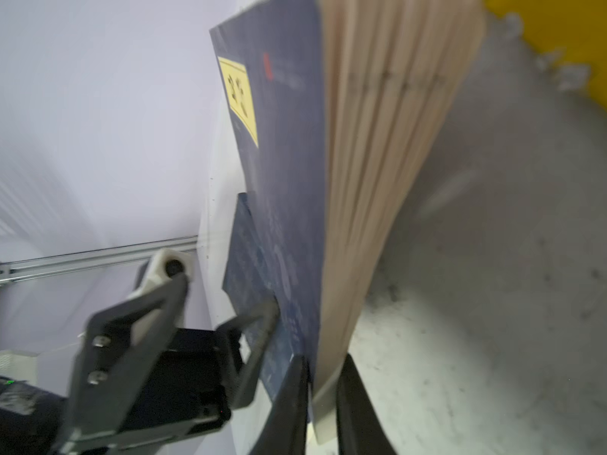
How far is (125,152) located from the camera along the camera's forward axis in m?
0.40

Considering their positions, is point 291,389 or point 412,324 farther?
point 412,324

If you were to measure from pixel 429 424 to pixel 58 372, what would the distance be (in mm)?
696

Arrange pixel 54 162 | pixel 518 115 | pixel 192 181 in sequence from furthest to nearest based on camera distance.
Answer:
pixel 192 181
pixel 54 162
pixel 518 115

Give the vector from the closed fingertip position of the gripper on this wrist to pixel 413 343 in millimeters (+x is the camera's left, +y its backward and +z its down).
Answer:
(-41, -10, -2)

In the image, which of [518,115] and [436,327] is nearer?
[518,115]

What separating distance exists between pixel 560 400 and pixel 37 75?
438 millimetres

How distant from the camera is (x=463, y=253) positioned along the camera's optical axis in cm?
8.2

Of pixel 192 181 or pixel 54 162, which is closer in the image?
pixel 54 162

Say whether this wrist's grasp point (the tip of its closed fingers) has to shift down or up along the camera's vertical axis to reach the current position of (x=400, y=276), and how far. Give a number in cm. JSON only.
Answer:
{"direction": "up", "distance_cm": 2.9}

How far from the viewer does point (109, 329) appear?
16.9 centimetres

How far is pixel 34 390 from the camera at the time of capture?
20.7cm

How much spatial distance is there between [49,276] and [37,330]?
0.10 metres

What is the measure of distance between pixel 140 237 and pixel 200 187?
23.1 cm

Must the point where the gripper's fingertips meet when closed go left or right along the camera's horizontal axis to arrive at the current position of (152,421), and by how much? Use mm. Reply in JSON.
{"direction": "left", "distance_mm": 97}

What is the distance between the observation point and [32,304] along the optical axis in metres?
0.57

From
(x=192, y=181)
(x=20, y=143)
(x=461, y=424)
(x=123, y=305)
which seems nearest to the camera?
(x=461, y=424)

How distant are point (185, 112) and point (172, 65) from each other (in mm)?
69

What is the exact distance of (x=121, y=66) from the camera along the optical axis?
0.945 feet

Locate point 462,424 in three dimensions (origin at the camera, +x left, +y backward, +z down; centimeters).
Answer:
(-5.8, -9.1, 6.7)

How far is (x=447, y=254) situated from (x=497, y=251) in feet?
0.05

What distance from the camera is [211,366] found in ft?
0.72

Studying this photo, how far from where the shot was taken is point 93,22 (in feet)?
0.81

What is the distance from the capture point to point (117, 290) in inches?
25.05

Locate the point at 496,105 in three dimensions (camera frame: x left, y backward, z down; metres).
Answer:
(-0.054, -0.067, -0.032)

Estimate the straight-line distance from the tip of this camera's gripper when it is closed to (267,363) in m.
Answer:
0.14

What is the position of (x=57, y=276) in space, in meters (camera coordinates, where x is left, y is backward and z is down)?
(0.542, -0.606, 0.101)
